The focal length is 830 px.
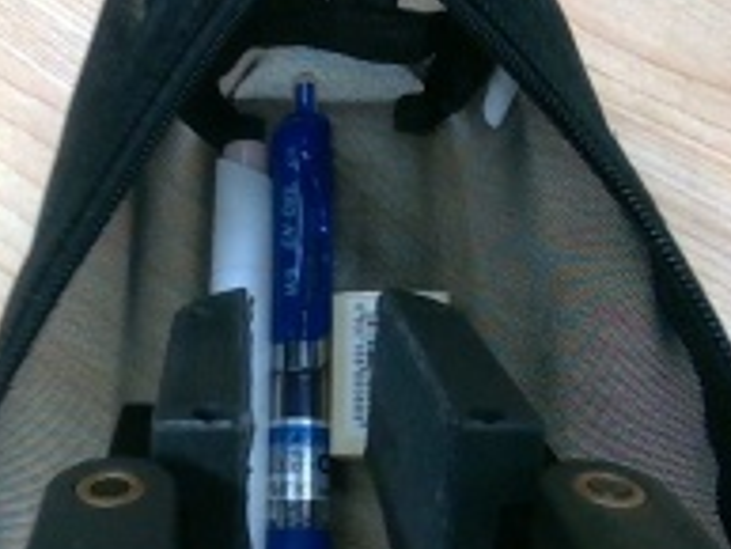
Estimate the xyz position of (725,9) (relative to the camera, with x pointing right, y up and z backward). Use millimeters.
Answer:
(79, 59, -203)

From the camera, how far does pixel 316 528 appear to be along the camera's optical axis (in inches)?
5.94

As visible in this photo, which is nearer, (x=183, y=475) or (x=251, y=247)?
(x=183, y=475)

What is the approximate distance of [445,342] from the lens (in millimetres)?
92

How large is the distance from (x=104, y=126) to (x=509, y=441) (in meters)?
0.067

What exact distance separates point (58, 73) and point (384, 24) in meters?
0.081

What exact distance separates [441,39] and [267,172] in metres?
0.043

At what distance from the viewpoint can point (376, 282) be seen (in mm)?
177

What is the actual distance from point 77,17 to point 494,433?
0.162 meters

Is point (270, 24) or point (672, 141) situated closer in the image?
point (270, 24)

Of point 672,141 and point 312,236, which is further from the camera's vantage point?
point 672,141

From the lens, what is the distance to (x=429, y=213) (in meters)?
0.183

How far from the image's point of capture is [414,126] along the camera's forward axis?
187mm

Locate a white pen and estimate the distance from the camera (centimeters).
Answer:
(236,229), 16.8 centimeters

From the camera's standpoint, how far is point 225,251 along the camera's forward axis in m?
0.168

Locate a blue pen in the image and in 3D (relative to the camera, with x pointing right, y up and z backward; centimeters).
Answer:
(297, 441), at (-1.3, -3.1, -15.3)

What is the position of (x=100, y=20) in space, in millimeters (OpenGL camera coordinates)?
(-41, 40, -125)

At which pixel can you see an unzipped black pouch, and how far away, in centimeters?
(73,194), 10.1 centimeters

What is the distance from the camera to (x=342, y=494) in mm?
162

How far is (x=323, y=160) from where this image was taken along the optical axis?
17.5 cm
